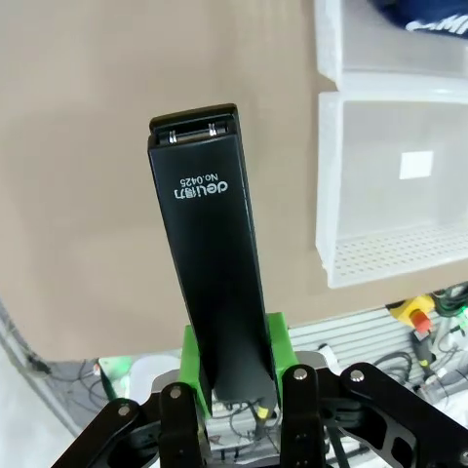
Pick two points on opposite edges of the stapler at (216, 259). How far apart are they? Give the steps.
Physical size ≈ 2.6 cm
Opposite edges: (175, 266), (257, 254)
Apparent size = √((257 − 175)² + (266 − 254)²) = 83 px
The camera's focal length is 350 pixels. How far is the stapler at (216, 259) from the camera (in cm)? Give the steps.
Distance from the camera = focal length × physical size / apparent size = 350 × 2.6 / 83 = 11.0 cm
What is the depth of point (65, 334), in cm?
46.8
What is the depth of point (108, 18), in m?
0.271
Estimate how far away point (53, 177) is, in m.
0.347
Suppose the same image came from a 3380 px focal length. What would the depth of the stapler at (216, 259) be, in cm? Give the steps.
Distance from the camera = focal length × physical size / apparent size = 3380 × 2.6 / 83 = 105.9 cm
